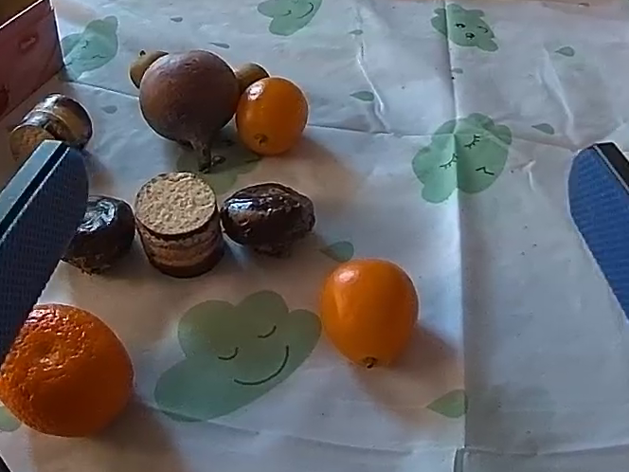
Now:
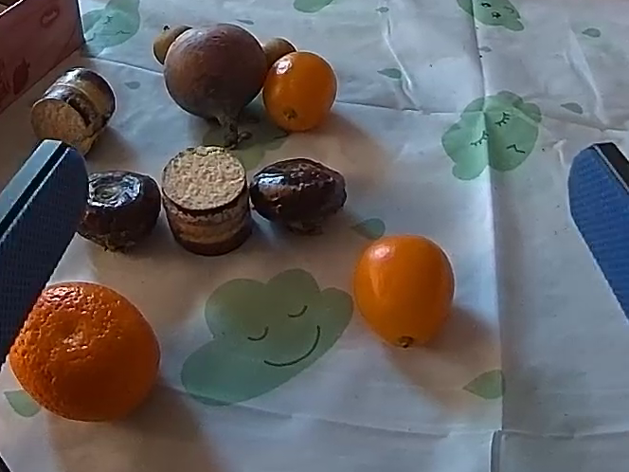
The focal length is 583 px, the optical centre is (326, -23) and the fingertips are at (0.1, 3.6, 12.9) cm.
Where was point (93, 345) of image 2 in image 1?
[68, 364]
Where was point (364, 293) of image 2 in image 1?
[329, 315]
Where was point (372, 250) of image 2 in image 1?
[338, 273]
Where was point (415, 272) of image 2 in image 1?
[379, 295]
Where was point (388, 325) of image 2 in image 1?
[353, 346]
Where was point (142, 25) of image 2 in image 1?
[120, 49]
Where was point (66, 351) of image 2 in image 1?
[43, 370]
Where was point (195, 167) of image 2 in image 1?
[167, 192]
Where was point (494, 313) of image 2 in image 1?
[459, 333]
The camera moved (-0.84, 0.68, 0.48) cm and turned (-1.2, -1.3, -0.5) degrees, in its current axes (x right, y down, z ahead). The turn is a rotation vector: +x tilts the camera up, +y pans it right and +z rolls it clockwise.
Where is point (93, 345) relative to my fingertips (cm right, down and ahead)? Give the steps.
In image 1: (68, 364)
Lens distortion: too large to triangulate
Depth ≈ 12.8 cm
Right of the camera ≈ -6.4 cm
Down from the camera ≈ 10.2 cm
Offset = (right, down, depth) − fingertips = (-6.4, 10.2, 12.8) − (0.1, 3.6, 12.9) = (-6.5, 6.6, -0.1) cm
Would closing now pinch that exact spot? no
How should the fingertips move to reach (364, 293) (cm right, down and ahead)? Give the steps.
In image 1: (329, 315)
Lens distortion: too large to triangulate
Depth ≈ 17.0 cm
Right of the camera ≈ 1.2 cm
Down from the camera ≈ 10.3 cm
Offset = (right, down, depth) − fingertips = (1.2, 10.3, 17.0) − (0.1, 3.6, 12.9) = (1.1, 6.7, 4.1) cm
Would closing now pinch that exact spot? no
